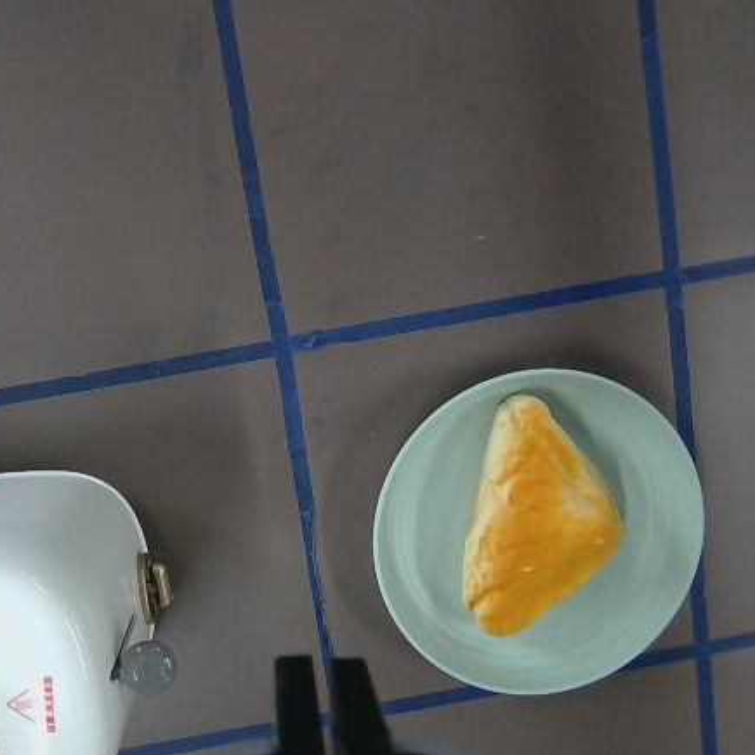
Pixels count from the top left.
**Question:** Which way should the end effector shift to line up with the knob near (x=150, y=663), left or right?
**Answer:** Left.

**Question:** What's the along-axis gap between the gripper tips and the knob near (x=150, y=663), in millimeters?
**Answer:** 187 mm.

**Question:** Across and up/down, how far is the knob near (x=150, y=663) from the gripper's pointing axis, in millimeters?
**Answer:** Left: 61 mm, then down: 72 mm.

